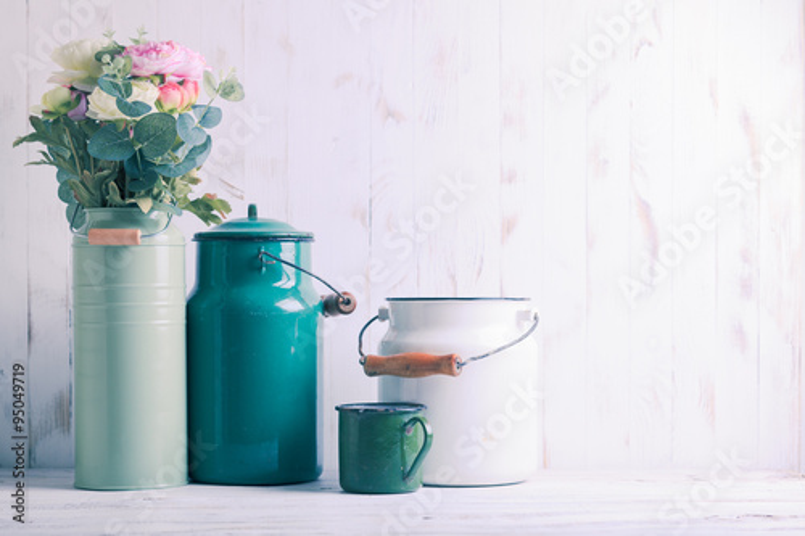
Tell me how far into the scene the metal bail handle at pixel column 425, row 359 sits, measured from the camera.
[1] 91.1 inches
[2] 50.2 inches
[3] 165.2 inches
2
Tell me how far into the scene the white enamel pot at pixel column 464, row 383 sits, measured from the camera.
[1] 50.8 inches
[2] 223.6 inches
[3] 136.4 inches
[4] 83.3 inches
1
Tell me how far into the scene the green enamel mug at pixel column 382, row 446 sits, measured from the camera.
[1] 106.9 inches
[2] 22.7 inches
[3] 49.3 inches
3
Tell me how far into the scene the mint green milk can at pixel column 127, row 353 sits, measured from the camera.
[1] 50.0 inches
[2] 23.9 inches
1
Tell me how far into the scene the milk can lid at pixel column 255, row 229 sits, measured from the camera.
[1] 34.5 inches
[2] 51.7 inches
2
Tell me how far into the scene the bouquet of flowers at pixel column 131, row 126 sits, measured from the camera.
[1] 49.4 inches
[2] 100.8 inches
1
